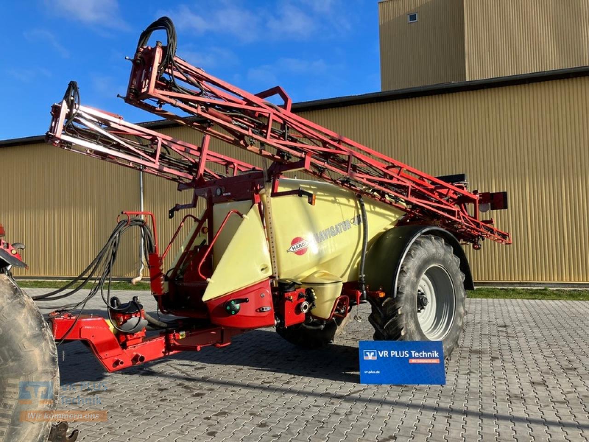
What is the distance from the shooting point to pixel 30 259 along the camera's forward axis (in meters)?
18.0

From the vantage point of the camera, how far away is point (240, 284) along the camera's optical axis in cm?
431

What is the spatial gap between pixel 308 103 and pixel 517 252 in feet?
24.4

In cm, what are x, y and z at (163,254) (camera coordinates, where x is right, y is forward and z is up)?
(-137, 483, -35)

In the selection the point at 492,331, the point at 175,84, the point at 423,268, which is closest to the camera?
the point at 175,84

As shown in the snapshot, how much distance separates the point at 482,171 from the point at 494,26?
27.5 feet

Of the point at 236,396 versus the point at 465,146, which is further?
the point at 465,146

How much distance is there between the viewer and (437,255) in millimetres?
5715

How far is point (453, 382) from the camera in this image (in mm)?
4832

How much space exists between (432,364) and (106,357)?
10.3ft

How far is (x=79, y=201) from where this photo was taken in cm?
1708

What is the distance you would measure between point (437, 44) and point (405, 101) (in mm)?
8952

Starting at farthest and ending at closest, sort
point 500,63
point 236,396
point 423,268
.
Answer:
1. point 500,63
2. point 423,268
3. point 236,396

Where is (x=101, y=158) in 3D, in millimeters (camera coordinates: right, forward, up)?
(-2059, 4926, 667)

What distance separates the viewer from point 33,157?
1786 cm

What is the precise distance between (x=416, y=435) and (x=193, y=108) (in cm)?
311

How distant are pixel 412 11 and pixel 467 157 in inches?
454

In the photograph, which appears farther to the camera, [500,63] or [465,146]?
[500,63]

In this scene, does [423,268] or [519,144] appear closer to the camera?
[423,268]

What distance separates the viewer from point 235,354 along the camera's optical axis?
6273mm

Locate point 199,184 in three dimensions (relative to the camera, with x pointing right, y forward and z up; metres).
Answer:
(-1.06, 5.19, 0.41)

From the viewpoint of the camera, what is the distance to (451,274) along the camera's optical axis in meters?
5.95

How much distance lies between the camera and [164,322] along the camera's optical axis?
15.2 feet
